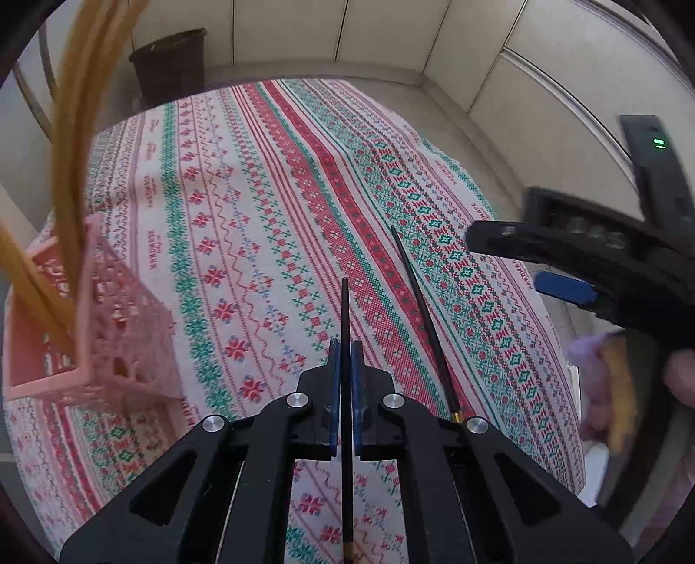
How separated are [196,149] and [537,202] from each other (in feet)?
0.993

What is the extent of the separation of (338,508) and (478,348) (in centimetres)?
16.4

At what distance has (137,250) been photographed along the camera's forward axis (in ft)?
0.597

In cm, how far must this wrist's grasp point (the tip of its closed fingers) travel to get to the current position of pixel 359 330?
5.9

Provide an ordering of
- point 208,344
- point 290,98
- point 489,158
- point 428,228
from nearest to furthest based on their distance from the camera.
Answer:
point 208,344 < point 428,228 < point 290,98 < point 489,158

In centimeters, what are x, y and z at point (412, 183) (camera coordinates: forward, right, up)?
(26.7, 6.9, 10.8)

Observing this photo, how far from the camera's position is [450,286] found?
0.218m

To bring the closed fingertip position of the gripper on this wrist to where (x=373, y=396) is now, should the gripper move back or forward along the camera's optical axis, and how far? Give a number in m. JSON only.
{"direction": "back", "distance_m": 0.050}

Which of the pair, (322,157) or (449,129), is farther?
(449,129)

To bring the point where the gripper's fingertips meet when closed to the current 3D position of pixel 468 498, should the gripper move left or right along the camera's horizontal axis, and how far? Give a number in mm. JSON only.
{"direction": "right", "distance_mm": 32}

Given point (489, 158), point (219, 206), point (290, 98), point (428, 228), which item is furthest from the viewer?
point (489, 158)

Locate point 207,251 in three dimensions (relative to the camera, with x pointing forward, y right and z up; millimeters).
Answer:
(194, -113, 26)

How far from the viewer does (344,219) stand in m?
0.228

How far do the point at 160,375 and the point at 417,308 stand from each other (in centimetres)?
18.7

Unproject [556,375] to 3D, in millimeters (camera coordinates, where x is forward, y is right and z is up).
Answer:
(195, 208, -92)

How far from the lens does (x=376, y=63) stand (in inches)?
33.36

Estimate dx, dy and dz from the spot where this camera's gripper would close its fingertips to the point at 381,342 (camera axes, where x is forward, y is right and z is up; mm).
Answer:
(57, 25, -8)

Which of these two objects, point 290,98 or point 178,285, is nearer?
point 178,285

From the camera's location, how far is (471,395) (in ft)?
0.592

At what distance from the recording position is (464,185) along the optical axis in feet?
0.928

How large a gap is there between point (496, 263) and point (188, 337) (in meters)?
0.280

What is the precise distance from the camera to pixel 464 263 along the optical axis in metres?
0.231

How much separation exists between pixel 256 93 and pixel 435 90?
942 millimetres

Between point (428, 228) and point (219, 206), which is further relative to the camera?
point (428, 228)

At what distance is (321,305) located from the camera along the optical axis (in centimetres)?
19.2

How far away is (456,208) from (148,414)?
336mm

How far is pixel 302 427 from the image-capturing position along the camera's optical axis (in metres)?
0.069
